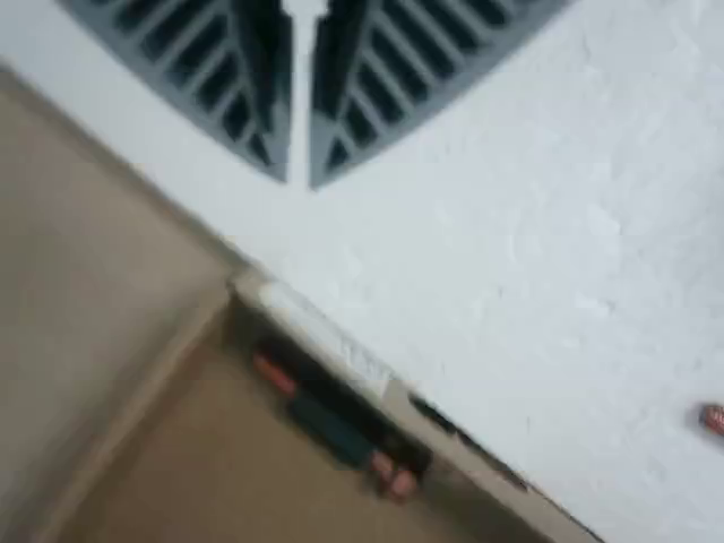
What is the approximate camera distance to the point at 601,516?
0.309 meters

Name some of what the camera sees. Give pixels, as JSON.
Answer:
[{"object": "cardboard box", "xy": [322, 339]}]
